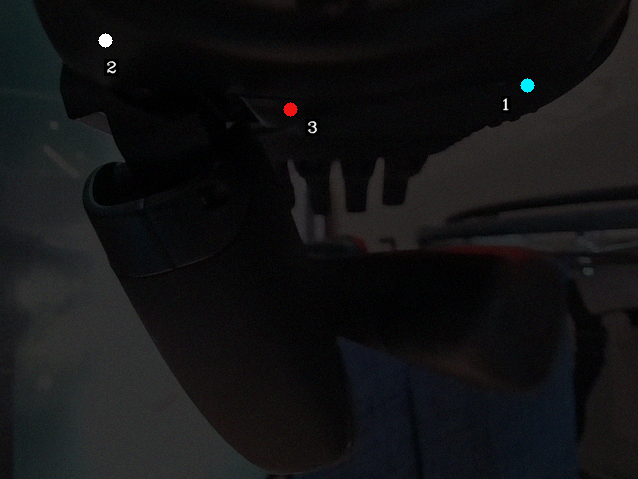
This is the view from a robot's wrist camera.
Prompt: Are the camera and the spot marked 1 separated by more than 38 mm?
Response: yes

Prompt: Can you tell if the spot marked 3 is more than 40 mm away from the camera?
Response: yes

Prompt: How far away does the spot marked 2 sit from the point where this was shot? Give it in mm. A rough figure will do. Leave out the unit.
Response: 47

